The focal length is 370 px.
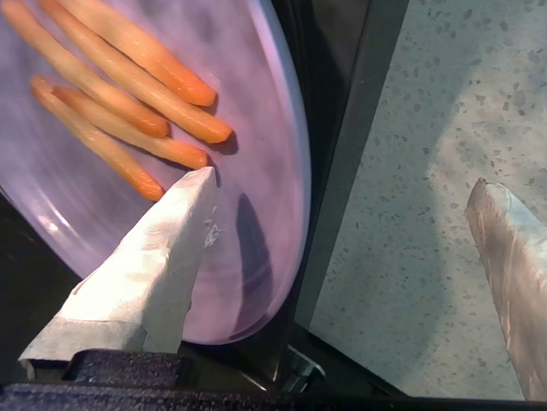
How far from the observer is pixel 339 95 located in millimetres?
111

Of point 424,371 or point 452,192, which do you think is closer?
point 452,192

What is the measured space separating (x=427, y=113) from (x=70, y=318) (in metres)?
0.14

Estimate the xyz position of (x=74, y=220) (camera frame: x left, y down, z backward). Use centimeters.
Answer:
(11.3, 0.8, -22.1)

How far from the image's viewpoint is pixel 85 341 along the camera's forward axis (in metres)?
0.07

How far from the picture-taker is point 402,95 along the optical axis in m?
0.15

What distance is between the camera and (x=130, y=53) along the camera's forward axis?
14.3 centimetres

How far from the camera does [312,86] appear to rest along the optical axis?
113 millimetres

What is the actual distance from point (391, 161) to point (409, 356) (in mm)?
131

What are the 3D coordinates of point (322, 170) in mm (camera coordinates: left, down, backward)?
(-17, -12, -126)

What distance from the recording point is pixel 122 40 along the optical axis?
0.14m

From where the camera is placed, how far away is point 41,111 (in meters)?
0.20

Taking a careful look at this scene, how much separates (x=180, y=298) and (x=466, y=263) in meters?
0.14

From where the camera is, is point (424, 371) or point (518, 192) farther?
point (424, 371)

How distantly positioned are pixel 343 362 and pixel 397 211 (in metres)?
0.13

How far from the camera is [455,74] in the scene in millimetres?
137

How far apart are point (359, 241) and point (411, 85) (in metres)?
0.09

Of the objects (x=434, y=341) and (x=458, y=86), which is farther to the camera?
(x=434, y=341)

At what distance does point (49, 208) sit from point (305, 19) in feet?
0.62

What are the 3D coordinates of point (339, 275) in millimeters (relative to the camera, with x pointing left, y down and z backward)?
(-42, 44, -229)

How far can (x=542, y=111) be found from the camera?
0.12m
